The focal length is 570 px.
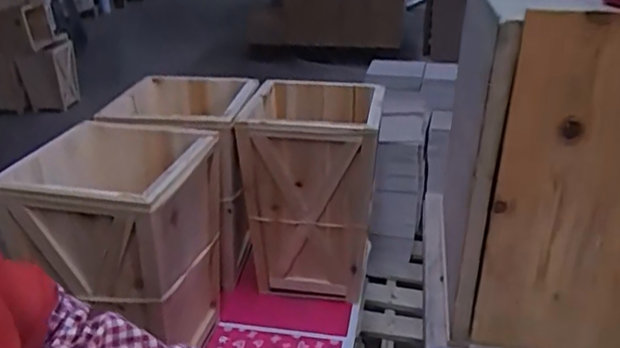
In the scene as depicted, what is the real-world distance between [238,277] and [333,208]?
0.26 meters

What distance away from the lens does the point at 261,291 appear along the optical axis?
44.98 inches

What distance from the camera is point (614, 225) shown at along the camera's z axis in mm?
529

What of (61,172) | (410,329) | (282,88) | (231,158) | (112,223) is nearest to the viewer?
(112,223)

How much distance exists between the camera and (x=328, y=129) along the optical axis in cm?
95.2

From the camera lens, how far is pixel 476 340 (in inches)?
24.99

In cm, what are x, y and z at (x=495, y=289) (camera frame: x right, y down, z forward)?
(19.5, 12.1, 59.5)

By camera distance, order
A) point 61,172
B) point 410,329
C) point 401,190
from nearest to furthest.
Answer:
1. point 61,172
2. point 410,329
3. point 401,190

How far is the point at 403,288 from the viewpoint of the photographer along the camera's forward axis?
66.82 inches

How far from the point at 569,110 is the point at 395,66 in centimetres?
148.5

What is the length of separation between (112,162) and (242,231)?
0.893ft

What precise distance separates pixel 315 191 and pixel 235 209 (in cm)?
16.4

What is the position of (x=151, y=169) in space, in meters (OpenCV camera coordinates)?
(-0.266, -0.007, 0.955)

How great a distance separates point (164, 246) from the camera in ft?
2.68

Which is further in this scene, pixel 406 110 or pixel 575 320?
pixel 406 110

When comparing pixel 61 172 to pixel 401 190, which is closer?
pixel 61 172

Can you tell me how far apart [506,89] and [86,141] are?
2.341 ft

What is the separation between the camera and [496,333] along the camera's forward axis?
2.040 feet

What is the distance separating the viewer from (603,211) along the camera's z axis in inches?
20.80

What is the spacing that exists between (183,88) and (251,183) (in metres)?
0.30

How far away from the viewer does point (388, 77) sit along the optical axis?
6.325ft

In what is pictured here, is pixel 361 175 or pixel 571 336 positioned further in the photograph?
pixel 361 175

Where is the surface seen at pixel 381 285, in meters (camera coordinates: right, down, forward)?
(0.217, 0.338, 1.713)
